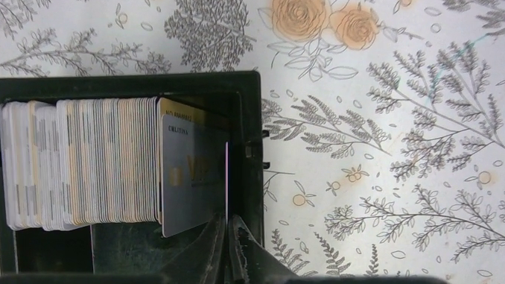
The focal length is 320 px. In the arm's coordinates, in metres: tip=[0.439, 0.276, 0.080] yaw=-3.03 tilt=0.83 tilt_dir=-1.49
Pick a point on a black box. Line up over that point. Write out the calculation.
Black box: at (38, 250)
Spot straight below the gripper: (225, 204)
Offset right in the picture ≈ -0.091 m
Offset up in the picture ≈ -0.015 m
Picture right, in the arm's axes = (cos(yaw), sin(yaw)) = (cos(-3.03), sin(-3.03)) = (-0.994, -0.111)
Picture up, in the arm's axes = (-sin(yaw), cos(yaw)) = (0.111, -0.994)
Move = offset right × picture right + offset up × picture up = -0.091 × (-0.994, -0.111) + (-0.015) × (0.111, -0.994) = (0.089, 0.025) m
Target = tip + move = (0.439, 0.276) + (0.089, 0.025) = (0.528, 0.301) m
Length of the move = √(0.089² + 0.025²) = 0.092 m
Lined up to begin with (within 0.02 m)? 0.092 ≥ 0.02, so no
